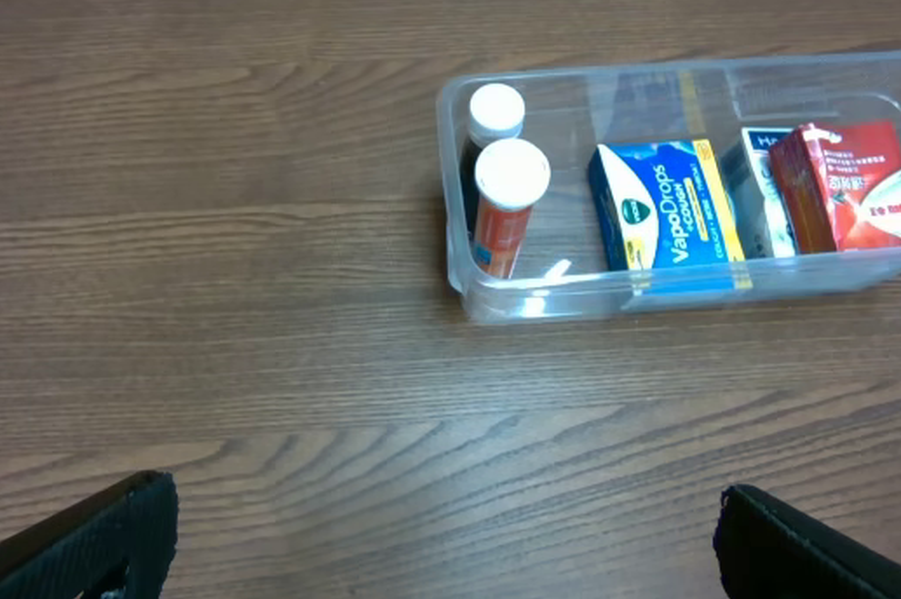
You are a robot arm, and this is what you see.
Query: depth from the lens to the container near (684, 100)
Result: About 35.8 centimetres
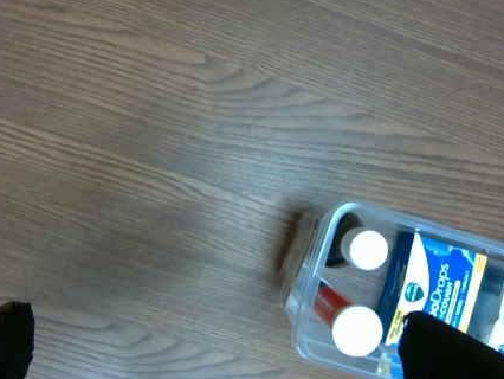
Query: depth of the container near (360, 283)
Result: About 40.2 centimetres
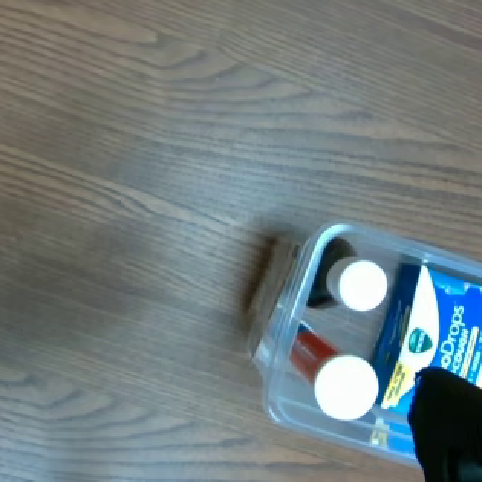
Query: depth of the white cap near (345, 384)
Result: About 26.1 centimetres
